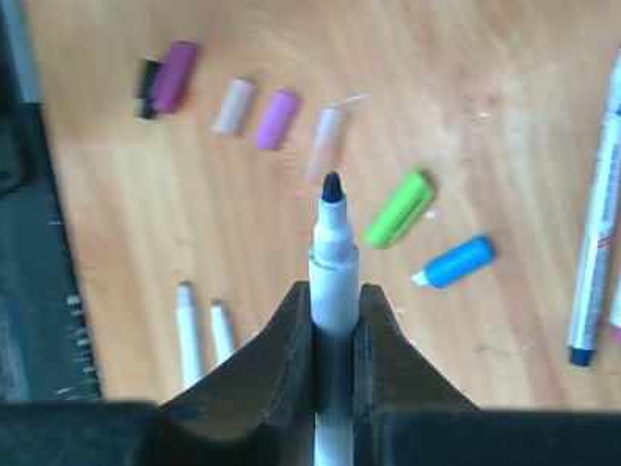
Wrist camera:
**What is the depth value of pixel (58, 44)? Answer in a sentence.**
It's roughly 40.9 cm from the lens.

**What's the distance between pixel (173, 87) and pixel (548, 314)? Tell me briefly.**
~23.2 cm

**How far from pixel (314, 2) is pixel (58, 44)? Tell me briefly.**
Roughly 19.3 cm.

